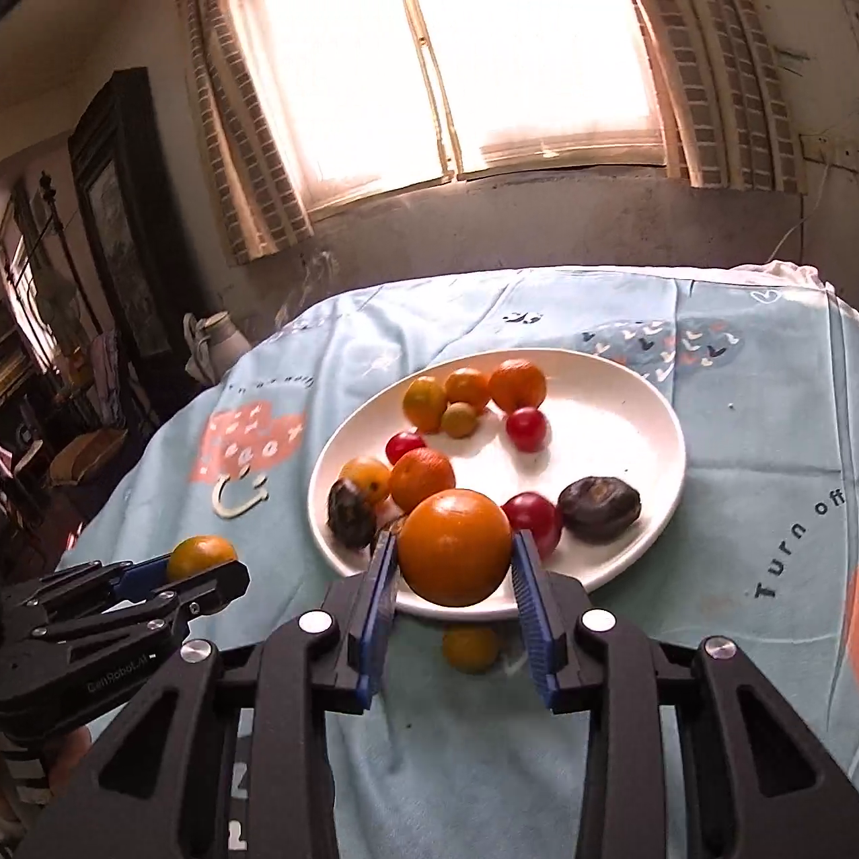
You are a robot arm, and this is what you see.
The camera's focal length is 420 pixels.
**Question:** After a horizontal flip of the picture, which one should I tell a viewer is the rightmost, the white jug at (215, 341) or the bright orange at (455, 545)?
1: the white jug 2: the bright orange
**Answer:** 1

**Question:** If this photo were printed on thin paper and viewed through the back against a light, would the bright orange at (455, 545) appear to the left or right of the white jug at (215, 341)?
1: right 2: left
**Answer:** 2

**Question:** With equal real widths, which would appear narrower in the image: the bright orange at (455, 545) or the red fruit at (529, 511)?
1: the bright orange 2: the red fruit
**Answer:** 2

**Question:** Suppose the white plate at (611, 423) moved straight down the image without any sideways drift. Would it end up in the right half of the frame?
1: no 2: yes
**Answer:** 2

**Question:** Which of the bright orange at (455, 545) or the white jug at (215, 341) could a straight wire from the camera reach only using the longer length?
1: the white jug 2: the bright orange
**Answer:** 1

